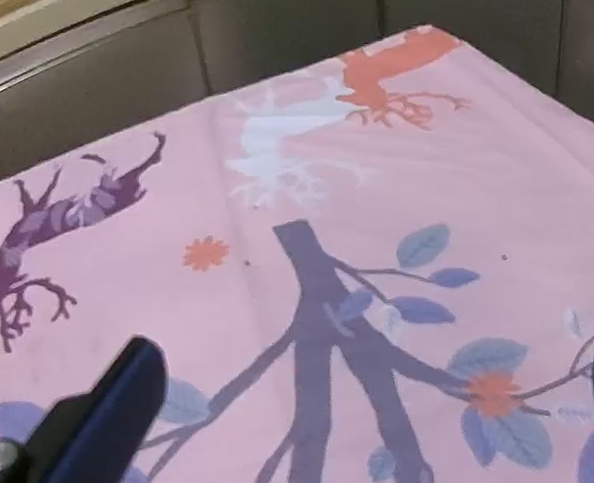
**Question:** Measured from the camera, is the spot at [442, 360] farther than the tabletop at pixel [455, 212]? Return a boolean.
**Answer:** false

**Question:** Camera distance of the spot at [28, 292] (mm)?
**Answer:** 348

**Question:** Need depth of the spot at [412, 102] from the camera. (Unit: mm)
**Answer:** 445

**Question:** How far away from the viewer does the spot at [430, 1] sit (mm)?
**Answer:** 795

